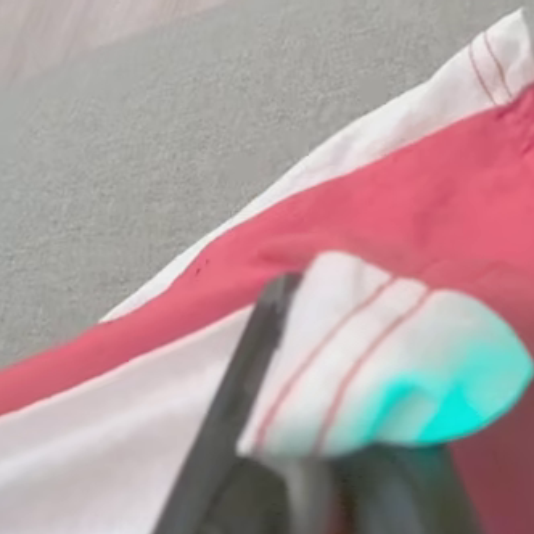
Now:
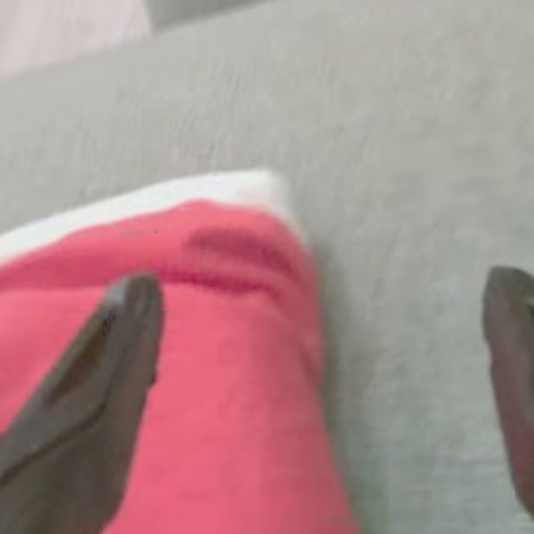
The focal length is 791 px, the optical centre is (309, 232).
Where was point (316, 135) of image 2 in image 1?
out of view
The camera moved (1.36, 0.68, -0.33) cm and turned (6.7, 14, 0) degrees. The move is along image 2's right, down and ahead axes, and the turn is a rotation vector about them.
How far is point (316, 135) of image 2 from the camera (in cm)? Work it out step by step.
In image 1: out of view, so can't triangulate
Estimated depth ≈ 24.2 cm
